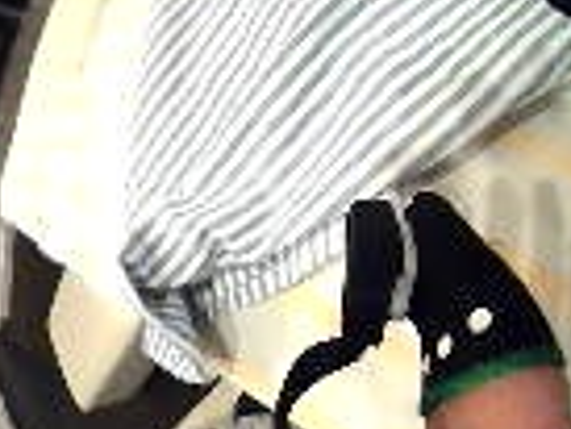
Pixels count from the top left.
- Could you check which is nearer to the camera, the surface at (131, 268) or the surface at (164, 2)?
- Comparing how far the surface at (131, 268) and the surface at (164, 2) are from the camera, the nearer is the surface at (131, 268).
- Depth to the surface at (247, 314), please. Answer in centimeters.
- In this image, the depth of the surface at (247, 314) is roughly 22.0 centimeters.
- Compare the surface at (418, 106) with the surface at (193, 222): which one is closer to the camera?
- Measured from the camera, the closer of the surface at (418, 106) and the surface at (193, 222) is the surface at (418, 106).
- Checking: how far is the surface at (256, 197) from my camera right now? Answer in centimeters.
- The depth of the surface at (256, 197) is 20.7 centimeters.
- Report the depth value at the surface at (327, 189). Answer in centimeters.
- The camera sees the surface at (327, 189) at a depth of 18.7 centimeters.
